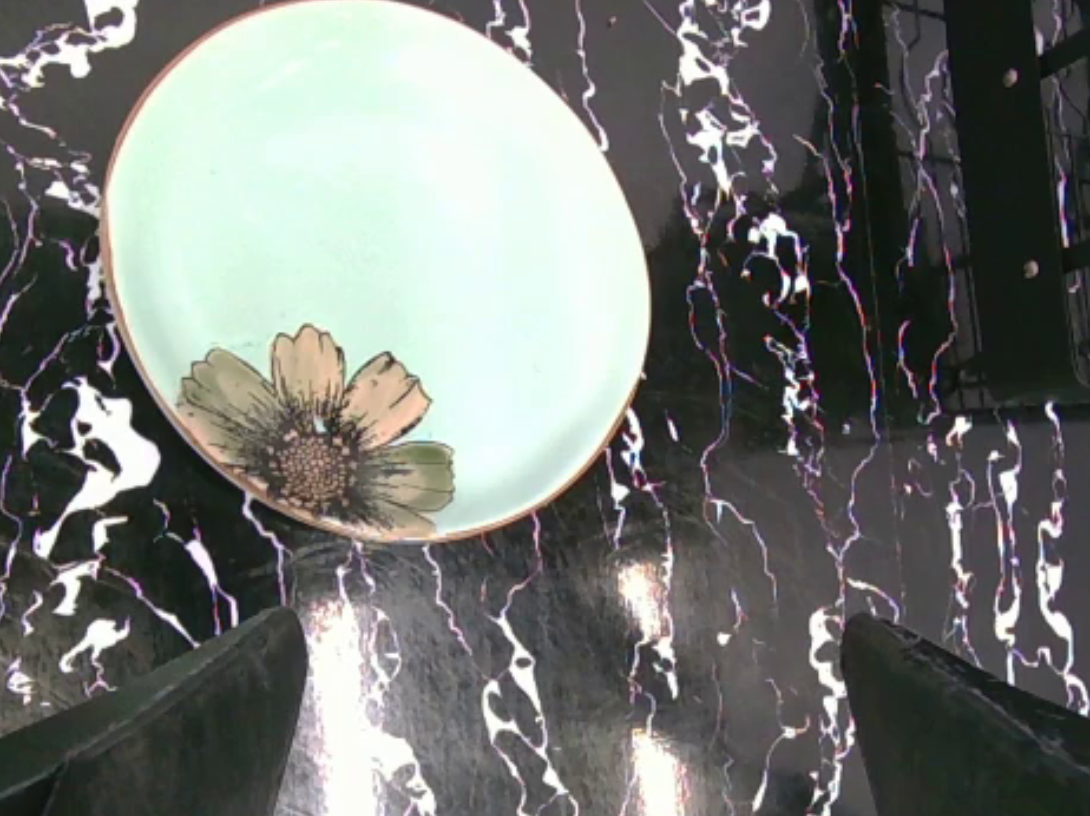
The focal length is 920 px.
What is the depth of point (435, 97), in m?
0.35
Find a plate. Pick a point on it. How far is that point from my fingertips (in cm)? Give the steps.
Where the fingertips would meet: at (579, 630), depth ≈ 14.9 cm
Plate: at (381, 288), depth ≈ 34.0 cm
Ahead = object depth - fingertip depth = 34.0 - 14.9 = 19.1 cm
Right of the fingertips ≈ -7.6 cm
Down from the fingertips ≈ -10.2 cm
Distance = sqrt(ahead^2 + right^2 + down^2) = sqrt(19.1^2 + (-7.6)^2 + (-10.2)^2) = 22.9 cm
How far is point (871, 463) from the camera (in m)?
0.46
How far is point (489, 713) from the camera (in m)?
0.36
